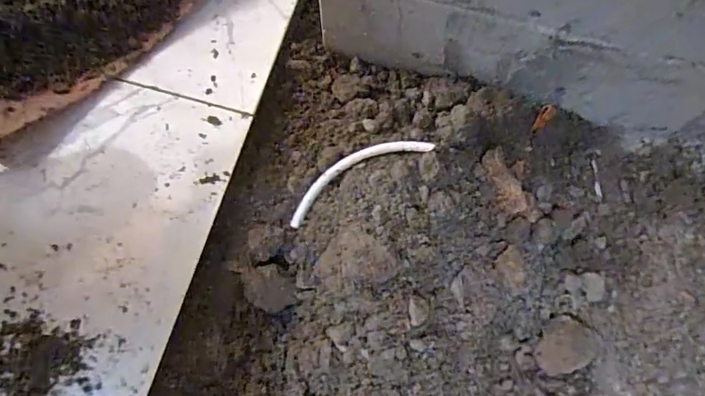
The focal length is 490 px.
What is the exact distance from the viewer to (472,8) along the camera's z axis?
1.482 feet

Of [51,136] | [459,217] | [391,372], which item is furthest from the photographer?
[51,136]

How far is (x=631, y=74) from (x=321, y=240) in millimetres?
353

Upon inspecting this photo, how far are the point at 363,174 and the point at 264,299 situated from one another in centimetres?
17.0

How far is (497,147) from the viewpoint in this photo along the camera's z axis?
1.749 ft

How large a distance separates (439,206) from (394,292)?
0.094 meters

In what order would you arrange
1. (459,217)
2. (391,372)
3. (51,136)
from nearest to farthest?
(391,372) < (459,217) < (51,136)

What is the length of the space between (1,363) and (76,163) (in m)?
0.209

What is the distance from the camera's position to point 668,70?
44.9 cm

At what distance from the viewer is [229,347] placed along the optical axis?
1.734ft

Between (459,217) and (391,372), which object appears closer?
(391,372)

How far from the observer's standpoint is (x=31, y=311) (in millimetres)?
504

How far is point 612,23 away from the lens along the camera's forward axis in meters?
0.409

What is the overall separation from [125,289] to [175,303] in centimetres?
5.5

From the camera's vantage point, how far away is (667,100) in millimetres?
499

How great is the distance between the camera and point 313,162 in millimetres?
554

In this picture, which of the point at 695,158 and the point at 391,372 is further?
the point at 695,158

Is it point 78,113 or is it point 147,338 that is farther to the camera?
point 78,113

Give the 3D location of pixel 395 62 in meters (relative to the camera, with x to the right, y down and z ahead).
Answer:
(0.051, -0.160, 0.567)

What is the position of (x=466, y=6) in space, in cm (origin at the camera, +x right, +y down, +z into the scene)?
(10.8, -18.1, 45.1)

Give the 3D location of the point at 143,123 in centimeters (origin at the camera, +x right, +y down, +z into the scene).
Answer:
(-23.4, -8.4, 54.8)

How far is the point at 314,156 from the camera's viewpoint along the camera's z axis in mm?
554

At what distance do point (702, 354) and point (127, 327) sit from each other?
23.25 inches
